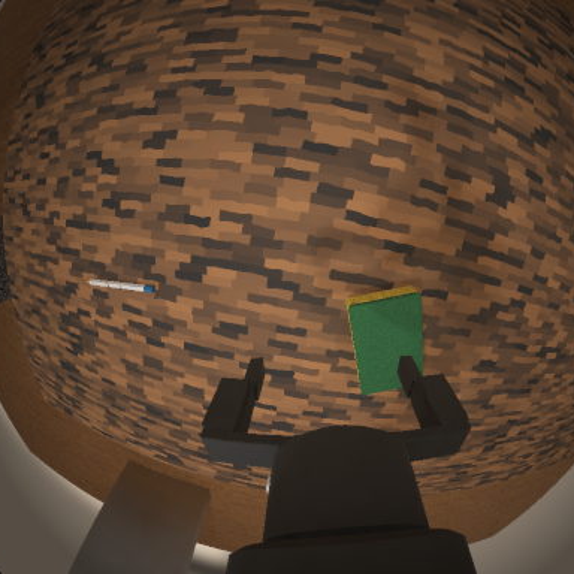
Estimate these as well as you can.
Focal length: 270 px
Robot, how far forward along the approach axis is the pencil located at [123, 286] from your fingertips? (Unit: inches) 4.8 in ahead.
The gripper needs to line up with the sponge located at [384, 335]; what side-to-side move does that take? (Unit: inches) Close to 2.4 in to the right.
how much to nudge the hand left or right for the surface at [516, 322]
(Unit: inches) From here, 10.3 in to the right.
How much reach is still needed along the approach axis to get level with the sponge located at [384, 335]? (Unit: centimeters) The sponge located at [384, 335] is 9.7 cm ahead.
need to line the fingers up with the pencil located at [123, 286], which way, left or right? I'd say left.
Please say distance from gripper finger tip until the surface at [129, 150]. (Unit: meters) My estimate: 0.314 m.
